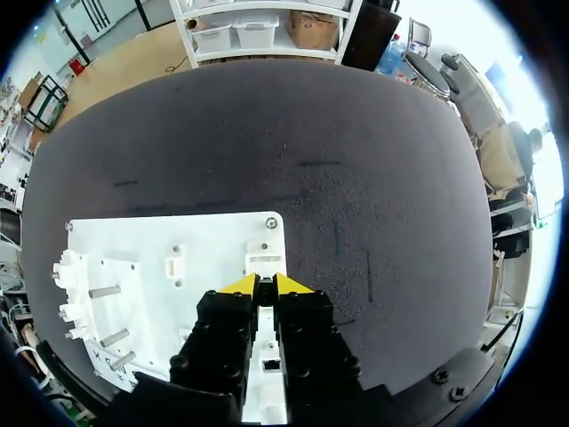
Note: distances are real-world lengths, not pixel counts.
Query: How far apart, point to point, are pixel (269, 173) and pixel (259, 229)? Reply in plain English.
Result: As the crow flies, pixel (269, 173) to pixel (259, 229) is 5.5 cm.
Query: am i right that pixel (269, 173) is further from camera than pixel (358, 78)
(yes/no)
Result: no
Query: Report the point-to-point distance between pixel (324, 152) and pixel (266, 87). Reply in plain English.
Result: Straight-line distance, pixel (324, 152) to pixel (266, 87): 11.2 cm.
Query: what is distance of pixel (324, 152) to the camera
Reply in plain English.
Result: Pixel (324, 152) sits 18.2 cm from the camera.
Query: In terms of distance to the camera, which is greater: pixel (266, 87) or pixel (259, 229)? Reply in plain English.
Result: From the camera's viewpoint, the farther of pixel (266, 87) and pixel (259, 229) is pixel (266, 87).
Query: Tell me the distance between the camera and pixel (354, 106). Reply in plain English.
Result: In this image, the depth of pixel (354, 106) is roughly 20.0 cm.
